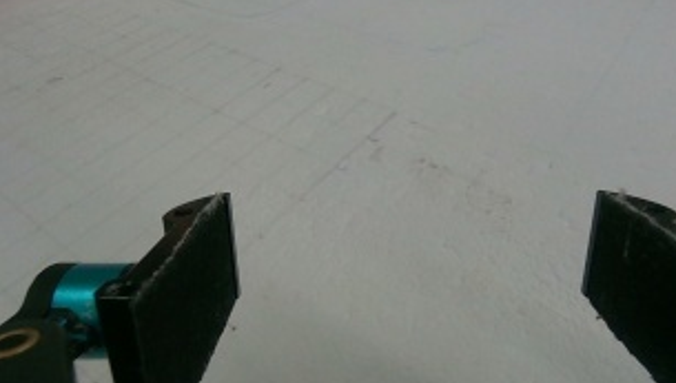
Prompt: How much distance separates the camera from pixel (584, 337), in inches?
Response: 5.7

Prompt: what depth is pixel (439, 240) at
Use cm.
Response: 17.8

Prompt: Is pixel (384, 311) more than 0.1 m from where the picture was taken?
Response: Yes

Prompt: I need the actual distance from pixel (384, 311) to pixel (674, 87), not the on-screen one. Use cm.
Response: 19.7

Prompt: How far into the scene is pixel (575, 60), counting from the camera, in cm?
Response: 25.9

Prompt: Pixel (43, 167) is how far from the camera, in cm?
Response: 22.8

